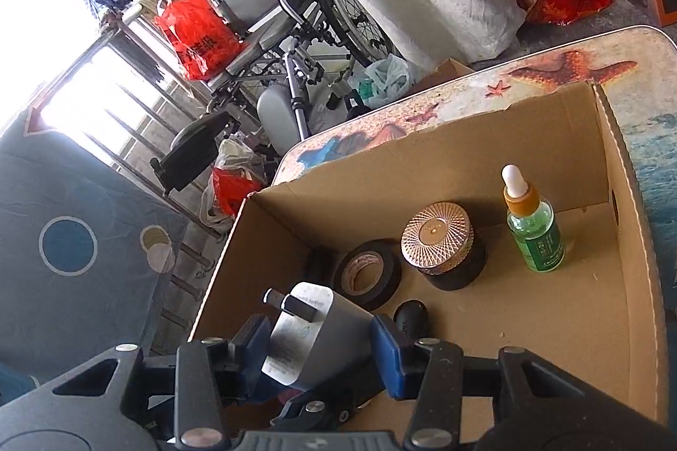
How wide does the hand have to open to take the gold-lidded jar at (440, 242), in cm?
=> Approximately 7.0 centimeters.
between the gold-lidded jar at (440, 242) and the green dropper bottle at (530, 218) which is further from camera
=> The gold-lidded jar.
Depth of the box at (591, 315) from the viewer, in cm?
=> It's roughly 21.4 centimeters from the lens.
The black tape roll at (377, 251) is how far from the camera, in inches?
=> That's 14.3 inches.
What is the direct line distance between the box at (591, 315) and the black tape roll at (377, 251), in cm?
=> My estimate is 20.3 centimeters.
